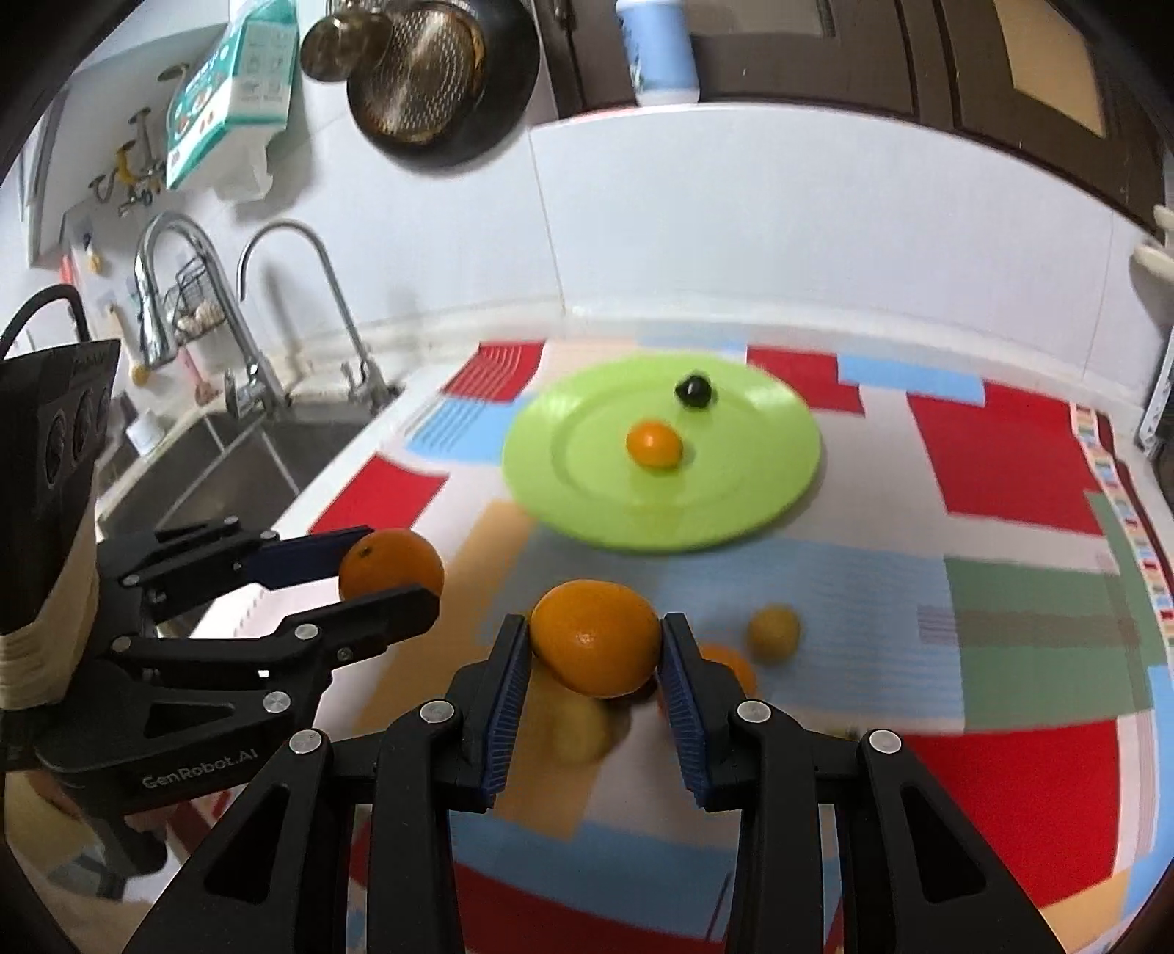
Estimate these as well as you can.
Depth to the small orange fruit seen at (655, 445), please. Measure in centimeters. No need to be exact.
roughly 28cm
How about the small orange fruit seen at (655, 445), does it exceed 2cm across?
yes
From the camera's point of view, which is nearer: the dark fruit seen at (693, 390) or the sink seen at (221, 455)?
the dark fruit
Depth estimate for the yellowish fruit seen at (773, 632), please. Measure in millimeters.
roughly 180mm
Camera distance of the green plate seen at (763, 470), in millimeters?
roughly 270mm
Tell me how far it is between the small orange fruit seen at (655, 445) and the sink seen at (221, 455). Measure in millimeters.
roughly 674mm
